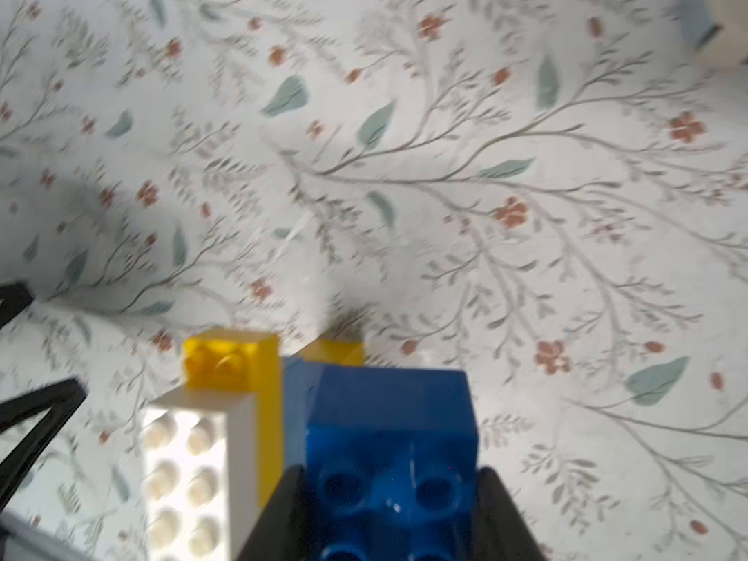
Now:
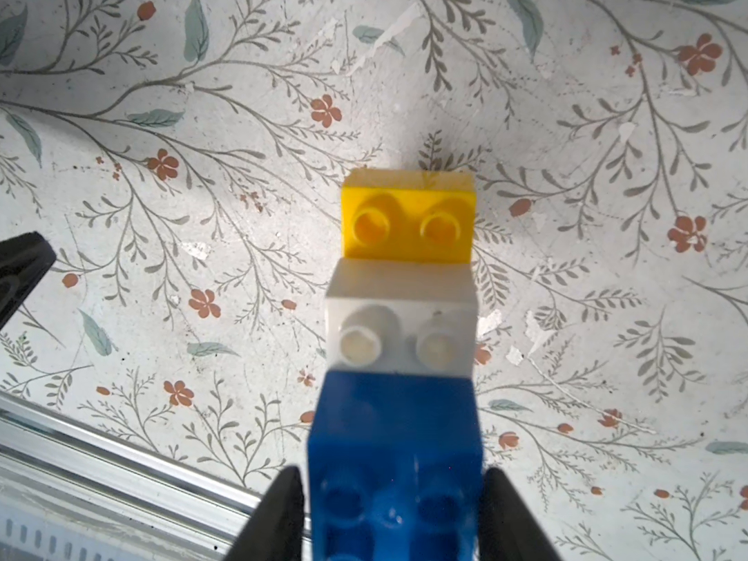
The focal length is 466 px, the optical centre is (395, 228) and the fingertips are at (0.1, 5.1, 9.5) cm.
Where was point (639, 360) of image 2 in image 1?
[549, 486]
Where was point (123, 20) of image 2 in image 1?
[139, 246]
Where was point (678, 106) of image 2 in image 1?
[508, 252]
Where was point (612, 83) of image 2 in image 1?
[453, 242]
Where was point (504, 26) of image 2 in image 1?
[368, 214]
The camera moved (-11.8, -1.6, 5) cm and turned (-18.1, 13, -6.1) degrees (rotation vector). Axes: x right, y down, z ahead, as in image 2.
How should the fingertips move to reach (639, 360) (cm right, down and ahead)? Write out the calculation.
Same point in image 1: (549, 486)
Lens distortion: small
With the camera's turn undone = (549, 486) rotated by (18.1, -13, 6.1) degrees = (411, 318)
Disparity in x = 411 - 639 = -228 px
Pixels from centre = 411 - 395 = 16 px
Depth = (focal length * move right - pixels from centre * move ahead) / disparity = (466 * (-11.8) - 16 * 5) / (-228) = (-5498.8 - 80) / (-228) = -5578.8 / (-228) = 24.5 cm
Right of the camera ~ 12.9 cm
Down from the camera ~ 6.5 cm
From the fingertips = (right, down, depth) - fingertips = (12.9, 6.5, 24.5) - (0.1, 5.1, 9.5) = (12.8, 1.4, 15.0) cm
Is that point where the fingertips would close? no
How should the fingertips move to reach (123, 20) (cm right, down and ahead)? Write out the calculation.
Same point in image 1: (139, 246)
Lens distortion: small
With the camera's turn undone = (139, 246) rotated by (18.1, -13, 6.1) degrees = (-34, 43)
Disparity in x = -34 - 123 = -157 px
Pixels from centre = -34 - 395 = -429 px
Depth = (focal length * move right - pixels from centre * move ahead) / disparity = (466 * (-11.8) - (-429) * 5) / (-157) = (-5498.8 - (-2145)) / (-157) = -3353.8 / (-157) = 21.4 cm
Right of the camera ~ -12.5 cm
Down from the camera ~ -8.9 cm
From the fingertips = (right, down, depth) - fingertips = (-12.5, -8.9, 21.4) - (0.1, 5.1, 9.5) = (-12.6, -14.0, 11.9) cm
Is that point where the fingertips would close? no
